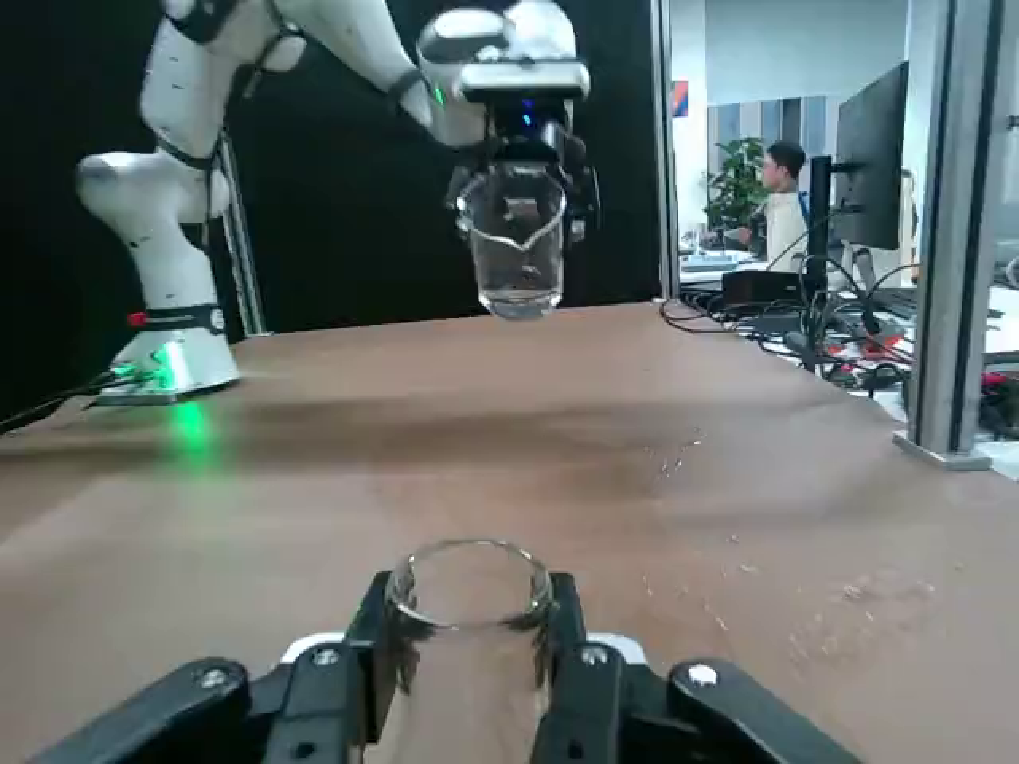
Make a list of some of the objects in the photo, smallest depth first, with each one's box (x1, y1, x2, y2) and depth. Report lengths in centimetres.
1. black cable: [0, 372, 150, 436]; 99.3 cm
2. black computer monitor: [833, 62, 909, 250]; 119.9 cm

